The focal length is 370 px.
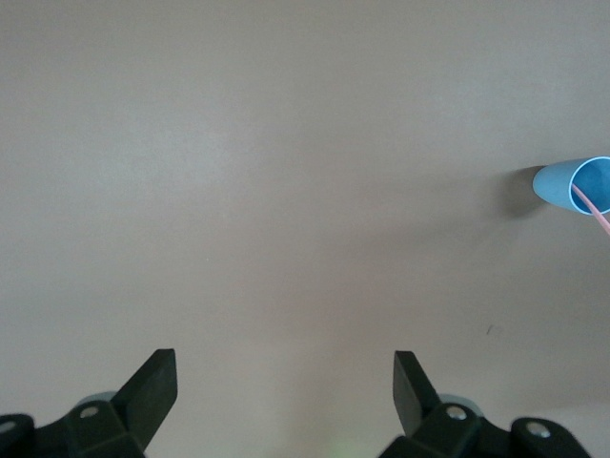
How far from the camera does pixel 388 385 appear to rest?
25.89 inches

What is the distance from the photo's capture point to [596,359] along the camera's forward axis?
2.117ft

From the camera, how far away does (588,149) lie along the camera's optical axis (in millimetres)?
581

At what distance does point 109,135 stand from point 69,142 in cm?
6.7

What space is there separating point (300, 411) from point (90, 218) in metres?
0.496

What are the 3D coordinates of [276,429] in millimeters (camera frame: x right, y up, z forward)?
(-57, -361, 675)

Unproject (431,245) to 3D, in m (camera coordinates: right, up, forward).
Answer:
(0.204, -0.021, 0.611)

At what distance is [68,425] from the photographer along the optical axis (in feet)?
0.335

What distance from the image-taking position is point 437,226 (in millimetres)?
605

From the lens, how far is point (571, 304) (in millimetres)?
628

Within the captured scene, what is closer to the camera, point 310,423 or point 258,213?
point 258,213

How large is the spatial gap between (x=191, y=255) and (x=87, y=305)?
208mm

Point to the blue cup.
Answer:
(578, 181)

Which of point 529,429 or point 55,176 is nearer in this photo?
point 529,429

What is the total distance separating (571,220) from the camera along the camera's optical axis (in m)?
0.602

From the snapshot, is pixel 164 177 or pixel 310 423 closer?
pixel 164 177

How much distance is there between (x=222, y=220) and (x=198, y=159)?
0.104 m

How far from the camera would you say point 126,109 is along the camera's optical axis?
57.4cm
